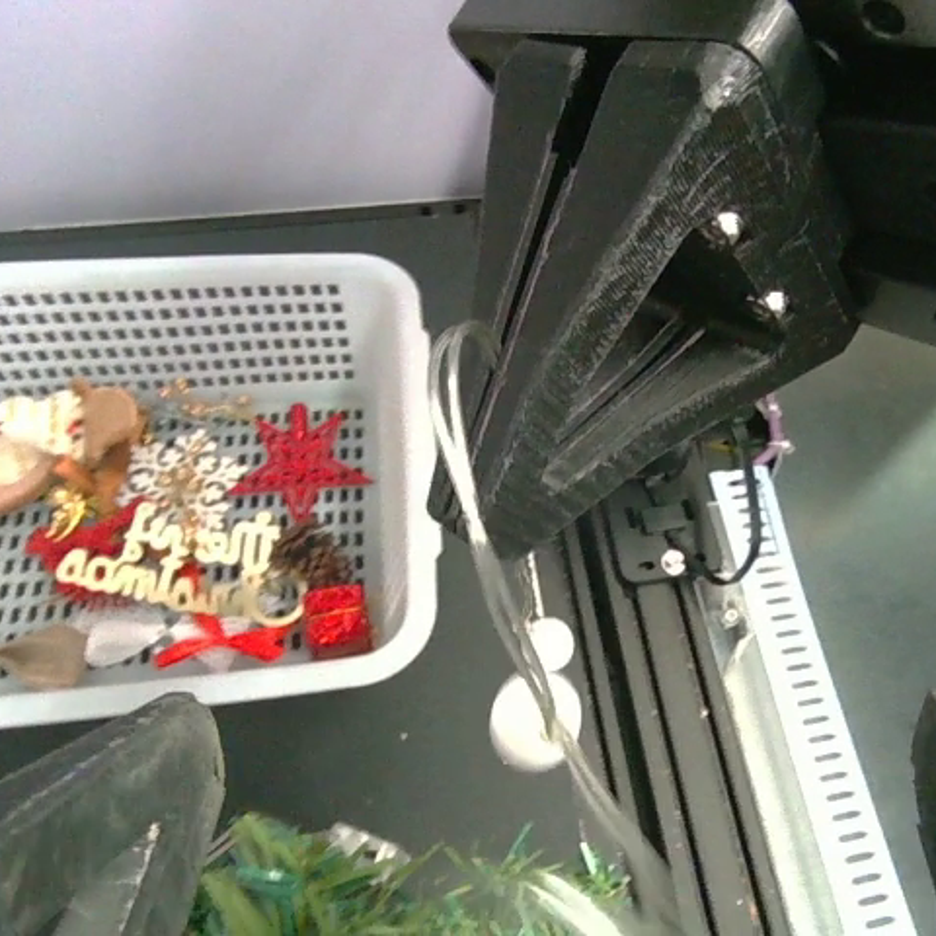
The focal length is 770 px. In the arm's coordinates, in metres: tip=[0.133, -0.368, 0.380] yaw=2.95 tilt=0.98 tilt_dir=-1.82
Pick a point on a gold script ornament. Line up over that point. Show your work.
Gold script ornament: pixel (244, 546)
Where the gripper would land: (516, 876)
Error right in the picture ≈ -0.176 m
Error up in the picture ≈ 0.178 m
Picture right, in the arm's axes = (cos(yaw), sin(yaw)) = (cos(2.95), sin(2.95)) = (-0.982, 0.190)
Picture up, in the arm's axes = (-sin(yaw), cos(yaw)) = (-0.190, -0.982)
Move = error right · picture right + error up · picture up = -0.176 · (-0.982, 0.190) + 0.178 · (-0.190, -0.982) = (0.139, -0.208) m
Target = tip + move = (0.133, -0.368) + (0.139, -0.208) = (0.272, -0.576) m
Distance to move = √(0.139² + (-0.208)²) = 0.250 m
Lined up before the move (within 0.02 m)? 0.250 ≥ 0.02, so no
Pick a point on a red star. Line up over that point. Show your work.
Red star: pixel (301, 467)
Where the gripper would land: (516, 876)
Error right in the picture ≈ -0.152 m
Error up in the picture ≈ 0.236 m
Picture right, in the arm's axes = (cos(yaw), sin(yaw)) = (cos(2.95), sin(2.95)) = (-0.982, 0.190)
Picture up, in the arm's axes = (-sin(yaw), cos(yaw)) = (-0.190, -0.982)
Move = error right · picture right + error up · picture up = -0.152 · (-0.982, 0.190) + 0.236 · (-0.190, -0.982) = (0.104, -0.261) m
Target = tip + move = (0.133, -0.368) + (0.104, -0.261) = (0.237, -0.629) m
Distance to move = √(0.104² + (-0.261)²) = 0.281 m
Lined up before the move (within 0.02 m)? 0.281 ≥ 0.02, so no
